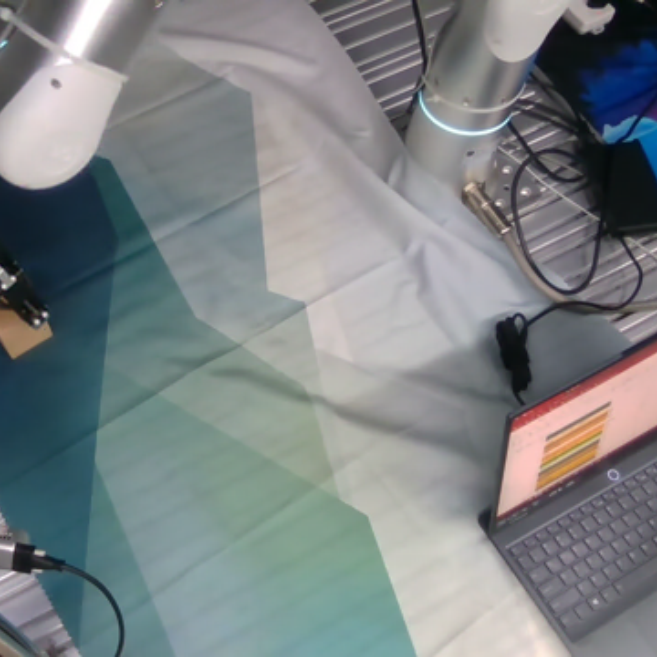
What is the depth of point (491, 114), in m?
1.05
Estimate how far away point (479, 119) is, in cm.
105.8
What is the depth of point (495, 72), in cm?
98.7
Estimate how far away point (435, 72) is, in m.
1.04
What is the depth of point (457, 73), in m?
1.01
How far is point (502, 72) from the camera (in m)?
0.99
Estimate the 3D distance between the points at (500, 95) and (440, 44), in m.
0.10
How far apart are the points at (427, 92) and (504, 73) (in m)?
0.11
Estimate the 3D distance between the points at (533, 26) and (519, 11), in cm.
4.5
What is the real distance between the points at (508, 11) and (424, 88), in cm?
19.2
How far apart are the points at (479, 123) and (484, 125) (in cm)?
1.0
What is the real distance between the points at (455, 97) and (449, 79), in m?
0.03
